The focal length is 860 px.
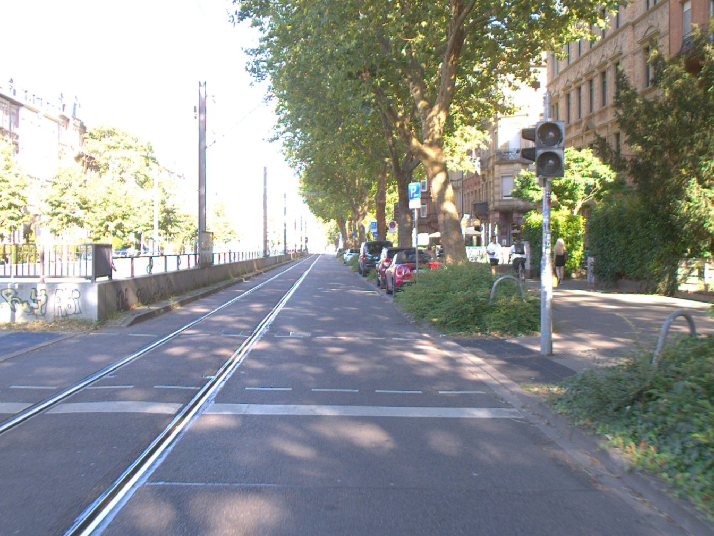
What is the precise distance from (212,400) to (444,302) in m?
8.44

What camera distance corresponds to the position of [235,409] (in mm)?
7277

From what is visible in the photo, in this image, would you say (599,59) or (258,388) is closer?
(258,388)

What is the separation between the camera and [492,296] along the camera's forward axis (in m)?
15.4

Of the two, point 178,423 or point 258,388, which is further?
point 258,388

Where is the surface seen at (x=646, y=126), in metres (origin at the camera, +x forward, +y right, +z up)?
(22.46, 7.53, 3.50)

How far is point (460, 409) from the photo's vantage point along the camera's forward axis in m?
7.51

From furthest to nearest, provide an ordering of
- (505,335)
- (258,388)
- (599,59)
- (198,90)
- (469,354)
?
(599,59)
(198,90)
(505,335)
(469,354)
(258,388)

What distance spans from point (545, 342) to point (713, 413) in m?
6.74

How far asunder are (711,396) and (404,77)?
1942 cm

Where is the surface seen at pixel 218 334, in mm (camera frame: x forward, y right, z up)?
(14064, -2281, -1036)

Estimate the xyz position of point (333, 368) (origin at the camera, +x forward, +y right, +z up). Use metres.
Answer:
(10.13, -0.27, -1.13)

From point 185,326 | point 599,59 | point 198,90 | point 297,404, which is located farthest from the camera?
point 599,59

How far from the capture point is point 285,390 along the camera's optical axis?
8331mm

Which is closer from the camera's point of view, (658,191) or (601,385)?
(601,385)

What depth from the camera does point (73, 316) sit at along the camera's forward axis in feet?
52.3

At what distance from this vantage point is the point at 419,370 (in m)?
10.2

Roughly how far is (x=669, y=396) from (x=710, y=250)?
1.19 meters

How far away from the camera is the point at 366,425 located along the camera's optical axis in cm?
689

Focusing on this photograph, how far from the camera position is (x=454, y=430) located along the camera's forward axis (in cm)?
660

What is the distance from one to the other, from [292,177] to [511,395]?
67624 millimetres

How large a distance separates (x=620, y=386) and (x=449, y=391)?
2175mm

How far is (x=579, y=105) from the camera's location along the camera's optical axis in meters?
51.6
